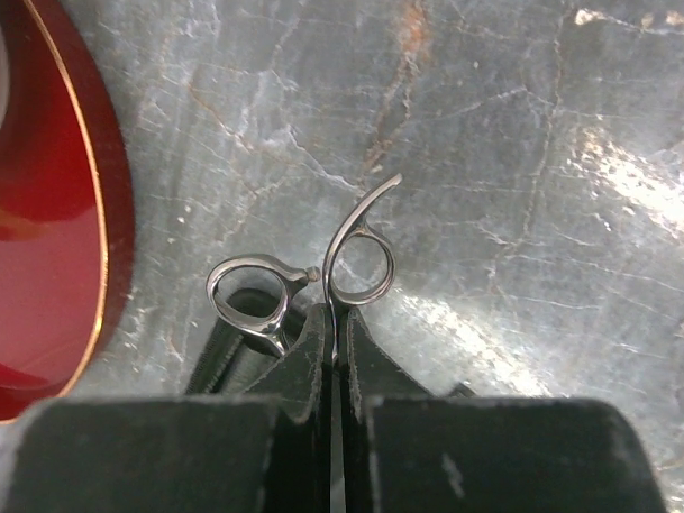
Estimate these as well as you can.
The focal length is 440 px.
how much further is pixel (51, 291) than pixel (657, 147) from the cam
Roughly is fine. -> 12 centimetres
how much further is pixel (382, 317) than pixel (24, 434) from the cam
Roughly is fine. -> 16 centimetres
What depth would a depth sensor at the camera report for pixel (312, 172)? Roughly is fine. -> 19 centimetres
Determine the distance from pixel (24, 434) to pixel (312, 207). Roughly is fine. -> 16 centimetres
